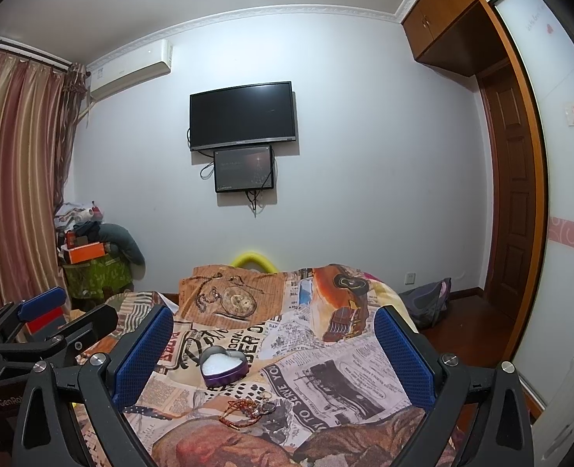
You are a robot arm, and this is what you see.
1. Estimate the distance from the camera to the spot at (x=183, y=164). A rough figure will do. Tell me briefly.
5 ft, roughly.
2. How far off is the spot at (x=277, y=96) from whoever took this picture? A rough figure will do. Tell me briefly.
About 5 ft from the camera.
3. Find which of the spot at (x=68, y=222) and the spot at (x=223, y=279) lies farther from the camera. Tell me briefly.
The spot at (x=68, y=222) is deeper.
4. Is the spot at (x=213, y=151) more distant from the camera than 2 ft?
Yes
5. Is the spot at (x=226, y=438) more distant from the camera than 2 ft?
No
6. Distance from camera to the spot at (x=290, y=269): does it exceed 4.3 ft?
Yes
